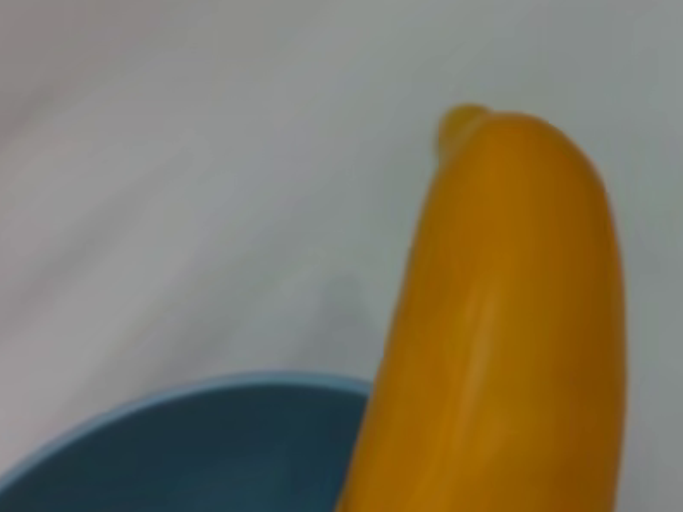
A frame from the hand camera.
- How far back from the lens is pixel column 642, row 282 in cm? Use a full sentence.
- Pixel column 642, row 282 appears at a camera distance of 32.4 cm.
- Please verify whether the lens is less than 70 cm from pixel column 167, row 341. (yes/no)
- Yes.
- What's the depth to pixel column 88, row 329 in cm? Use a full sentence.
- The range from the camera to pixel column 88, row 329 is 35.9 cm.
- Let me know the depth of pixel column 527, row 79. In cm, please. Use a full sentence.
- The distance from the camera to pixel column 527, row 79 comes out to 39.5 cm.
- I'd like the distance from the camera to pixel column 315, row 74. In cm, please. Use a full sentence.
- Looking through the camera, pixel column 315, row 74 is about 42.2 cm away.
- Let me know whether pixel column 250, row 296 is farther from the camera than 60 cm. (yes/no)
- No.
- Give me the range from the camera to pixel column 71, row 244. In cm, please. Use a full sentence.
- The z-distance from the camera to pixel column 71, row 244 is 38.7 cm.
